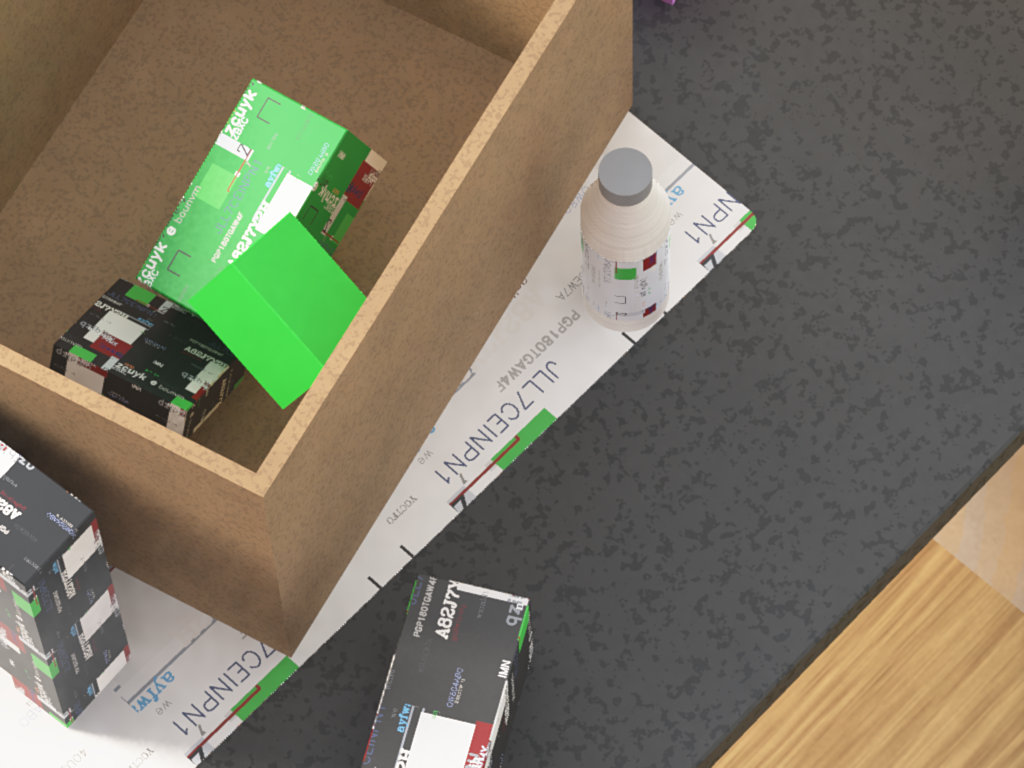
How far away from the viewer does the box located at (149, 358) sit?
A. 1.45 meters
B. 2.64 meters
B
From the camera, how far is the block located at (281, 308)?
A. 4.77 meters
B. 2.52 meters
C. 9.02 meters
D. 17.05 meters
B
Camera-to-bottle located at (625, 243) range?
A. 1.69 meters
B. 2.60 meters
B
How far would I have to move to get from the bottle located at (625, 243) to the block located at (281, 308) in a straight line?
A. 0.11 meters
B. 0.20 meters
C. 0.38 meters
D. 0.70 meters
B
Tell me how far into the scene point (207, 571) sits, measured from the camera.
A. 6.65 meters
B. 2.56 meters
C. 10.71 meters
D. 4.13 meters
B
